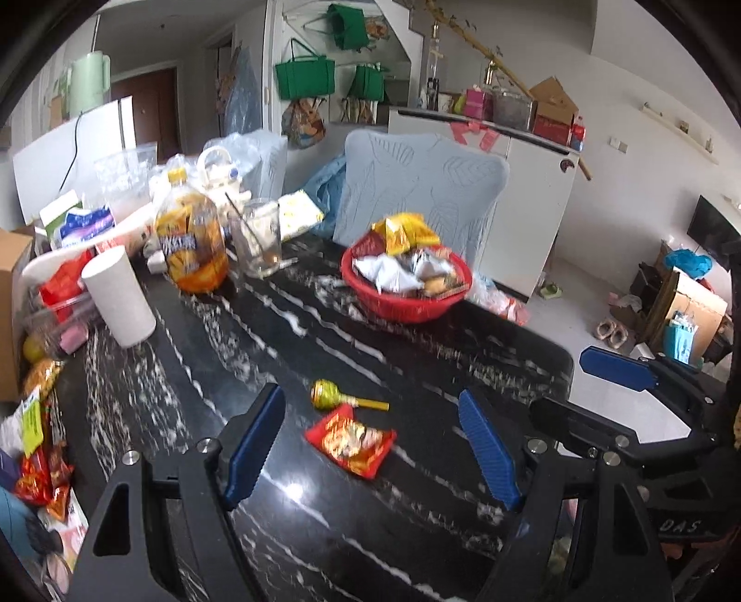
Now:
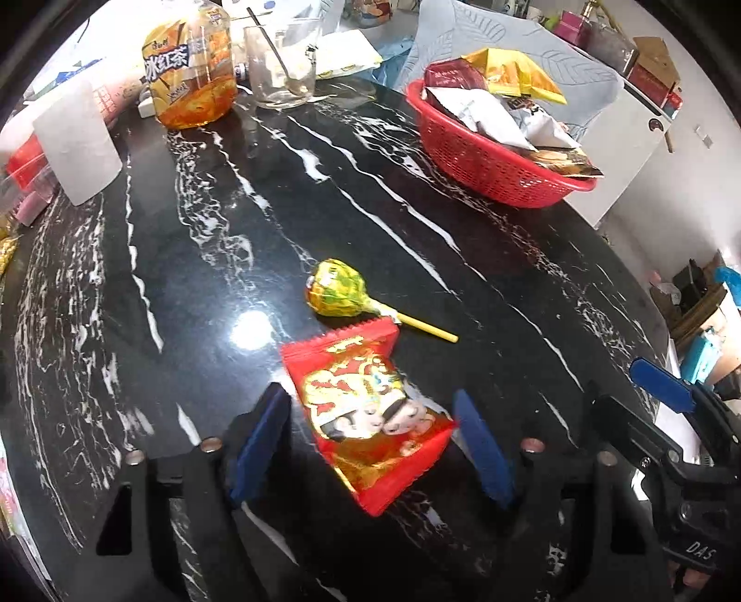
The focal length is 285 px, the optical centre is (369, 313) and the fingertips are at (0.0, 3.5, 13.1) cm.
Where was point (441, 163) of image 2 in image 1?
[370, 307]
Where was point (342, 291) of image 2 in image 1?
[328, 394]
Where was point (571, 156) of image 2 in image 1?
[445, 280]
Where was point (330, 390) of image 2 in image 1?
[334, 440]
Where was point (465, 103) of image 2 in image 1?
[375, 269]
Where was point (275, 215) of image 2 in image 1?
[283, 360]
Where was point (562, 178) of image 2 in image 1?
[440, 300]
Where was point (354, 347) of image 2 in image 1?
[338, 419]
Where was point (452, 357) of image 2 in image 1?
[388, 416]
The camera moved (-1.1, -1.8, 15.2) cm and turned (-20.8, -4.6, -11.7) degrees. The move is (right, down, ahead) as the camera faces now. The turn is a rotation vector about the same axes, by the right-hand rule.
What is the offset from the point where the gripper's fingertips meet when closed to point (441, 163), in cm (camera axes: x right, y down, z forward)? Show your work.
In image 1: (370, 307)
Lens distortion: too large to triangulate
Depth by eye: about 19.9 cm
Right of the camera: about 5.7 cm
Down from the camera: about -11.9 cm
From the fingertips = (right, down, depth) - fingertips = (5.7, -11.9, 19.9) - (0.0, 3.5, 13.1) = (5.7, -15.4, 6.8) cm
Between the fingers? no
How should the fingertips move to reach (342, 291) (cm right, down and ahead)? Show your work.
In image 1: (328, 394)
Lens distortion: small
With the camera's turn undone = (328, 394) rotated by (20.8, 4.6, 11.7) degrees = (348, 282)
Disparity in y = 282 - 291 = -9 px, too small to triangulate
Depth by eye: about 12.3 cm
Right of the camera = (x - centre x) * depth / focal length = (342 - 369) * 12.3 / 285 = -1.2 cm
Down from the camera = (y - centre y) * depth / focal length = (291 - 313) * 12.3 / 285 = -0.9 cm
From the fingertips = (right, down, depth) - fingertips = (-1.2, -0.9, 12.3) - (0.0, 3.5, 13.1) = (-1.2, -4.4, -0.8) cm
Between the fingers? no
